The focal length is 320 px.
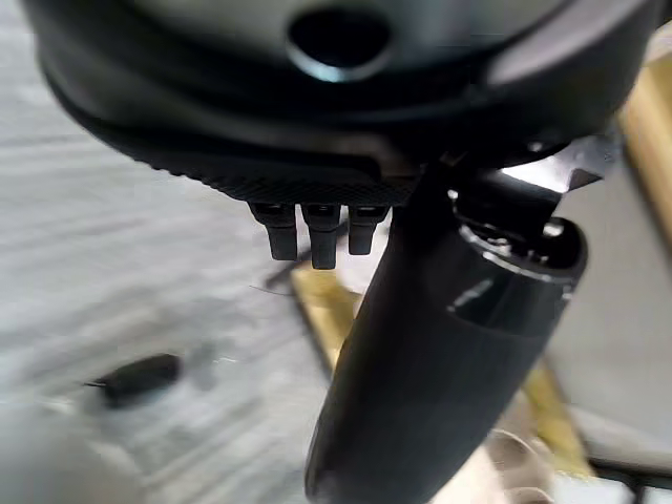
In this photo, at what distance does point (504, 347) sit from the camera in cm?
6.7

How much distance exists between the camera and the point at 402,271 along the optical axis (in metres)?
0.073

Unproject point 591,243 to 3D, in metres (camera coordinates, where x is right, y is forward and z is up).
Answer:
(0.269, 0.358, 0.027)

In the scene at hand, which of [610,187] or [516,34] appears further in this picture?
[610,187]

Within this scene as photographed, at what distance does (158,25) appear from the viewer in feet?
0.136

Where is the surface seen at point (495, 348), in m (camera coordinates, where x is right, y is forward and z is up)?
(0.030, 0.067, -0.017)

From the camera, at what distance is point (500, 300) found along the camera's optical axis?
0.060 m

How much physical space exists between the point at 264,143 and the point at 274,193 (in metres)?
0.018

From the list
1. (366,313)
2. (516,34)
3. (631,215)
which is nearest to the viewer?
(516,34)

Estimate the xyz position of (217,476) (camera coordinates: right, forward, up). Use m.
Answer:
(-0.235, 0.559, -0.365)

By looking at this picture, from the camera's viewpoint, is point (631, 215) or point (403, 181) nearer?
point (403, 181)

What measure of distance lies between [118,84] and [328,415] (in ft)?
0.336

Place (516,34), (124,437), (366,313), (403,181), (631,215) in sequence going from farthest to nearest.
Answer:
(124,437), (631,215), (366,313), (403,181), (516,34)

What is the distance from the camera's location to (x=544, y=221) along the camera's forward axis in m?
0.058

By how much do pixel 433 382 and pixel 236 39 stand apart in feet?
0.253

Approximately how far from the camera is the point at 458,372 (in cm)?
7.3

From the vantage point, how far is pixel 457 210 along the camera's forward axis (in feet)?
0.198

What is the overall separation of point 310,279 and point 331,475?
0.557 m

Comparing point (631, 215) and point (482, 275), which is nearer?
point (482, 275)

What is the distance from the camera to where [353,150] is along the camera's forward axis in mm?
57

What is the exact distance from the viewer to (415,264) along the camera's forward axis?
69mm
